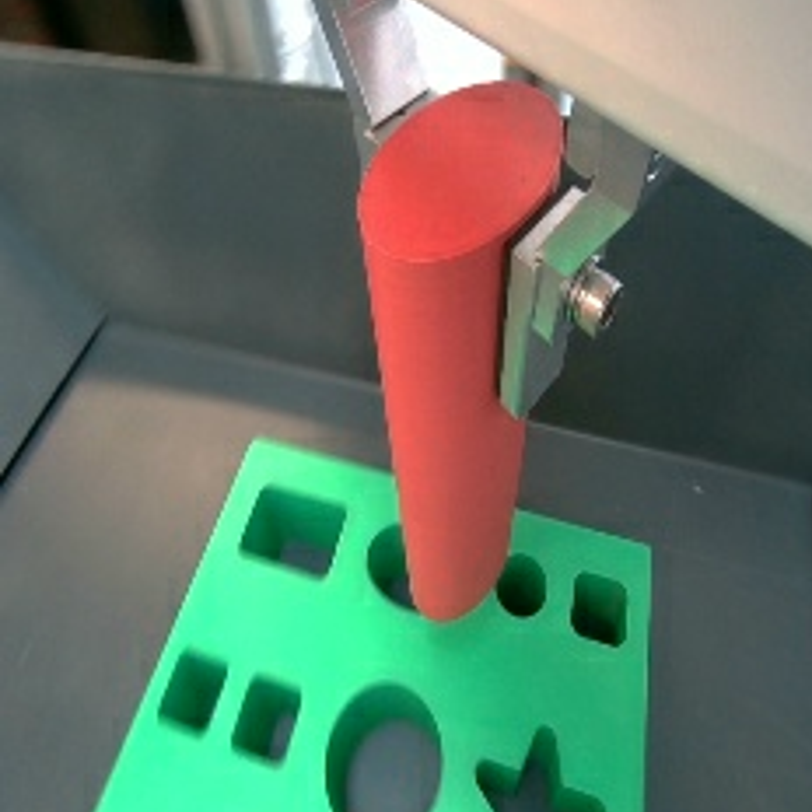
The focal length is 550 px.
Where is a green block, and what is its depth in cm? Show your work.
Position in the image: (211, 782)
Endpoints: (158, 662), (645, 677)
Size in the image = √((645 - 158)² + (677 - 662)²) = 487 px
Real size ≈ 23.6 cm
Depth = focal length · real size / size in the image = 550 · 23.6 / 487 = 26.7 cm
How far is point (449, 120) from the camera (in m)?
0.12
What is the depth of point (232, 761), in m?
0.25
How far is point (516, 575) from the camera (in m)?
0.30
